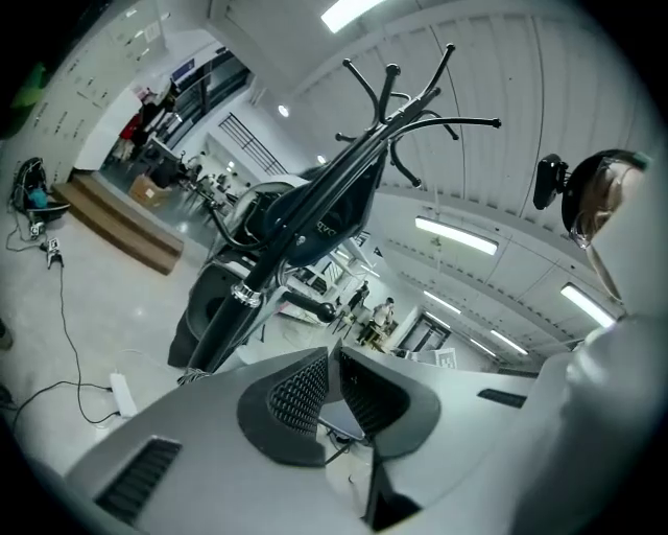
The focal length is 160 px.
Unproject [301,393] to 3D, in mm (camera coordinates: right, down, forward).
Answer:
(-18, 69, 73)

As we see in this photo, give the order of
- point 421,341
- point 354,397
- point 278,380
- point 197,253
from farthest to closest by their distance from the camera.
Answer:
point 421,341 → point 197,253 → point 354,397 → point 278,380

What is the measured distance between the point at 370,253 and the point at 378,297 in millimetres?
1144

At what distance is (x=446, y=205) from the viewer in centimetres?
169.9

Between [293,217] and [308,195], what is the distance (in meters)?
0.04

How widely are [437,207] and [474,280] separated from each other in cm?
202.3

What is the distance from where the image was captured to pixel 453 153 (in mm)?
1187

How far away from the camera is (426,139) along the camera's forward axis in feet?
4.18

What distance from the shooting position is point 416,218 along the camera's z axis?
209.0 cm

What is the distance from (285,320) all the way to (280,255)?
2.68m

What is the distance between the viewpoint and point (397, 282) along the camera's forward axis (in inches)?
155.47

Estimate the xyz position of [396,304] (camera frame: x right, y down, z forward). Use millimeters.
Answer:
(1633, 928, 3889)

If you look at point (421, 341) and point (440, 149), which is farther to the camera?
point (421, 341)

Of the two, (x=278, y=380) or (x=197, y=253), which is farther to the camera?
(x=197, y=253)

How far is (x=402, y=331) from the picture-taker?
383.9 cm

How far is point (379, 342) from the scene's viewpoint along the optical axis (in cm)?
387.6

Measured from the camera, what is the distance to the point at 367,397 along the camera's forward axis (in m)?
0.07
